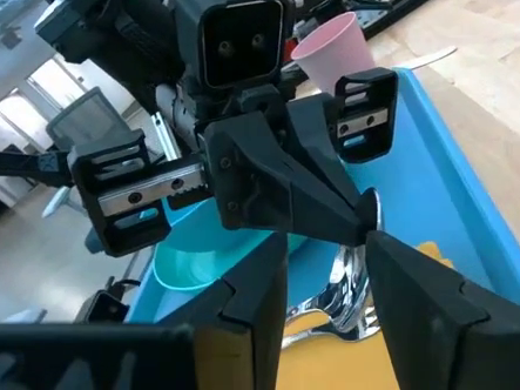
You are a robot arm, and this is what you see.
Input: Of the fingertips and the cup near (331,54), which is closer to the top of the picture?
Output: the cup near (331,54)
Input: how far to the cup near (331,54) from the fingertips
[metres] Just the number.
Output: 0.319
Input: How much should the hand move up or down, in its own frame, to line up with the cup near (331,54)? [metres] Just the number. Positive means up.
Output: 0.040
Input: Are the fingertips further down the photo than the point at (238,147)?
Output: yes
